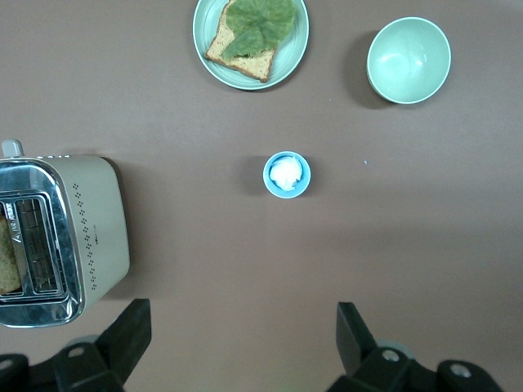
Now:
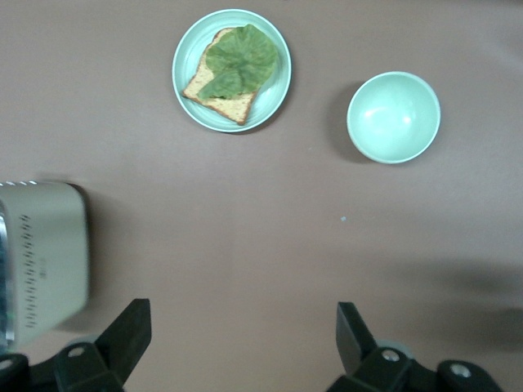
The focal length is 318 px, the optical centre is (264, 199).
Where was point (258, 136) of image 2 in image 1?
[281, 92]
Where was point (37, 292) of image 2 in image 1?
[94, 257]
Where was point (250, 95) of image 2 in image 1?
[271, 52]
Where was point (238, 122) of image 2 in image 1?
[261, 79]
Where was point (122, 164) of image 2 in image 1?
[149, 132]
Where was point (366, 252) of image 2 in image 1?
[388, 192]
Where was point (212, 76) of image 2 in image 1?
[233, 36]
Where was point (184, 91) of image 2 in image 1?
[207, 53]
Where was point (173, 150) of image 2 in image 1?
[199, 113]
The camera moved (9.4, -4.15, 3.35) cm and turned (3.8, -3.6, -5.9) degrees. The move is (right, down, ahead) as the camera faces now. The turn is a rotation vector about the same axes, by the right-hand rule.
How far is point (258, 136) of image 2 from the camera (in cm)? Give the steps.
Same point in image 1: (281, 92)
Lens distortion: small
Corrected for the turn = (281, 92) rotated by (-3.8, 3.6, 5.9) degrees = (310, 118)
Parallax in x = 310 - 258 = 52 px
Pixels from centre = 310 - 264 = 46 px
Depth = (focal length · move right - pixels from centre · move ahead) / parallax = (318 · 9.4 - 46 · 3.35) / 52 = (2989.2 - 154.1) / 52 = 2835.1 / 52 = 54.5 cm
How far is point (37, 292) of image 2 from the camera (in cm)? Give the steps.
Same point in image 1: (94, 257)
Lens distortion: small
Corrected for the turn = (94, 257) rotated by (-3.8, 3.6, 5.9) degrees = (111, 260)
Parallax in x = 111 - 37 = 74 px
Pixels from centre = 111 - 264 = -153 px
Depth = (focal length · move right - pixels from centre · move ahead) / parallax = (318 · 9.4 - (-153) · 3.35) / 74 = (2989.2 - (-512.55)) / 74 = 3501.75 / 74 = 47.3 cm
